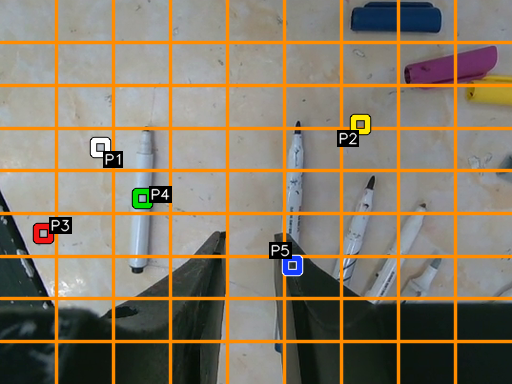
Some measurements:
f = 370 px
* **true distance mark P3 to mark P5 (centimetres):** 18.5
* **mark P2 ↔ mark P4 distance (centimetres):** 12.9
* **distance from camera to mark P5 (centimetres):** 10.6
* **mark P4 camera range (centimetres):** 21.6
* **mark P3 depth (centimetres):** 22.7
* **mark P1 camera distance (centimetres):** 21.2
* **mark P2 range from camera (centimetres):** 19.8
